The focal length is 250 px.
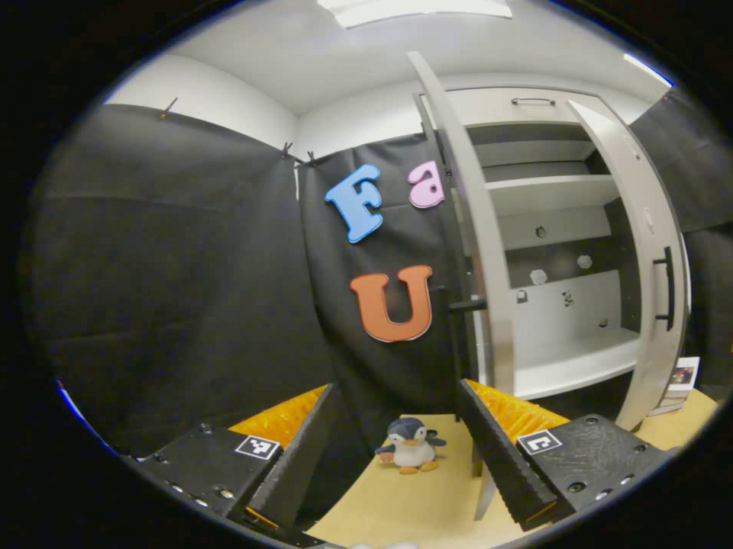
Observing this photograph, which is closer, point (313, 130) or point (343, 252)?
point (343, 252)

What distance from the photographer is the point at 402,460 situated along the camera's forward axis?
18.30 inches

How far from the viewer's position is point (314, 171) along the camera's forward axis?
3.561ft

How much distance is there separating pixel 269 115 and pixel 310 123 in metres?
0.312

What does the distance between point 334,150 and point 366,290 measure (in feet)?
2.865

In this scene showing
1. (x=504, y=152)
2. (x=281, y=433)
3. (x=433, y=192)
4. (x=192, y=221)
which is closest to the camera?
(x=281, y=433)

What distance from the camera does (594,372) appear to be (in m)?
0.285

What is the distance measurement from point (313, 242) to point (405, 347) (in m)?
0.636

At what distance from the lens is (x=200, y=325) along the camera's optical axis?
0.576 metres

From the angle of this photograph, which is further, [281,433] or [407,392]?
[407,392]

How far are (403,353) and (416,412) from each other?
0.337 meters

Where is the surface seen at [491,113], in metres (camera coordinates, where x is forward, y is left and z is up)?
(0.338, -0.235, 0.374)

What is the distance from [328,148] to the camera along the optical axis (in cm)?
121.9

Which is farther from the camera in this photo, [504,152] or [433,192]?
[433,192]

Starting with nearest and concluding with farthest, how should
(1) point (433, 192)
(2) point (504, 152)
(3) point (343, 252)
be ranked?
(2) point (504, 152), (1) point (433, 192), (3) point (343, 252)

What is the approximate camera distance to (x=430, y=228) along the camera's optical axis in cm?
90.5

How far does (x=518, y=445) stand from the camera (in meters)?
0.057

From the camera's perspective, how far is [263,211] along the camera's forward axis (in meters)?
0.850

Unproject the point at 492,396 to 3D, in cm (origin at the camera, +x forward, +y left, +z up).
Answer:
(10.9, -6.9, -8.0)

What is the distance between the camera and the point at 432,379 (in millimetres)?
896

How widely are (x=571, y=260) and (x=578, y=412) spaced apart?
482 millimetres

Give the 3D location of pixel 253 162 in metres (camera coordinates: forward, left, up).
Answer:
(0.812, 0.467, 0.503)

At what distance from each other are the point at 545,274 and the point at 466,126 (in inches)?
18.10
